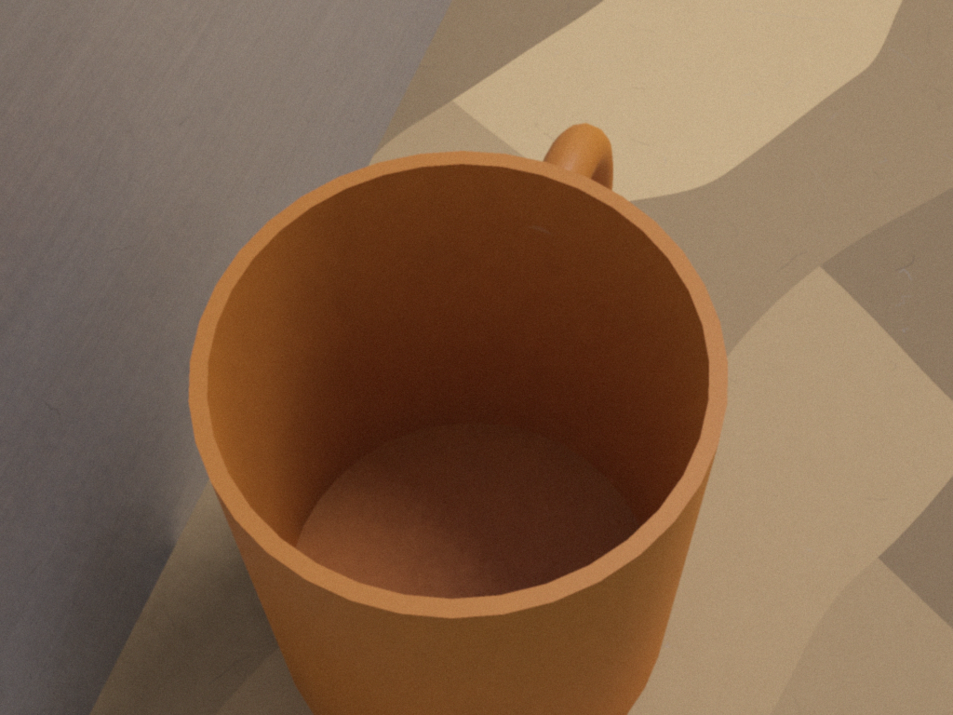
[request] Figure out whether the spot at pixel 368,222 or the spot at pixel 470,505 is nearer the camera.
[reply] the spot at pixel 368,222
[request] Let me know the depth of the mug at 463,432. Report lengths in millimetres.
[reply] approx. 334 mm
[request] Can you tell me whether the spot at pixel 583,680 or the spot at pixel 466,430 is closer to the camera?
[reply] the spot at pixel 583,680
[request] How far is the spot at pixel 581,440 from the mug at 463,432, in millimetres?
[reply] approx. 29 mm
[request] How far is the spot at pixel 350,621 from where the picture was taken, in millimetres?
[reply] approx. 218 mm
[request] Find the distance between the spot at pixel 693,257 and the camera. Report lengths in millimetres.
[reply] approx. 364 mm
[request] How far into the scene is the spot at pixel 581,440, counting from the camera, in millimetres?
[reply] approx. 324 mm
